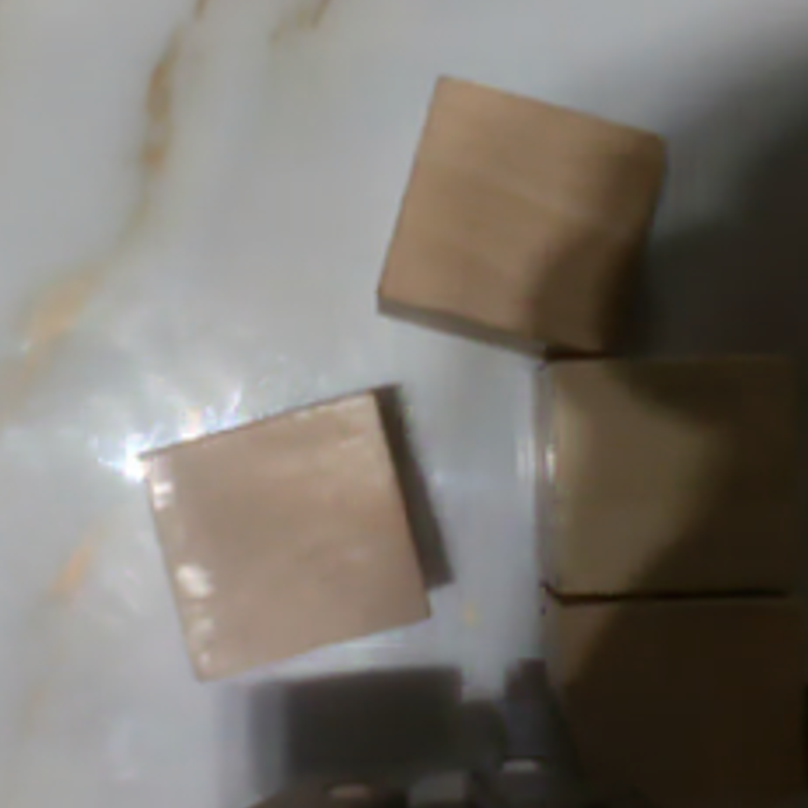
What's the actual width across the block at (529, 204)? Roughly is fine. Use a full sentence.
Width-wise, the block at (529, 204) comes in at 30 millimeters.
